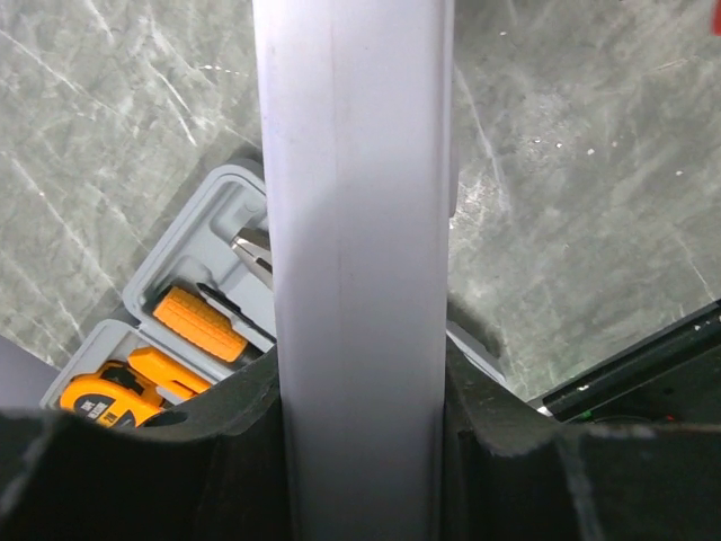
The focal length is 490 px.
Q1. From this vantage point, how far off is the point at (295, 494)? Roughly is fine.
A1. Approx. 91 mm

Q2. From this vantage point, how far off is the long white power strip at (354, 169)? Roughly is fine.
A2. Approx. 72 mm

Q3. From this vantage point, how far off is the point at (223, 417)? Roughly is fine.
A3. Approx. 78 mm

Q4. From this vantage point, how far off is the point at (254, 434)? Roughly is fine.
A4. Approx. 73 mm

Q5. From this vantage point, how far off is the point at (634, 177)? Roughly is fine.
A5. Approx. 225 mm

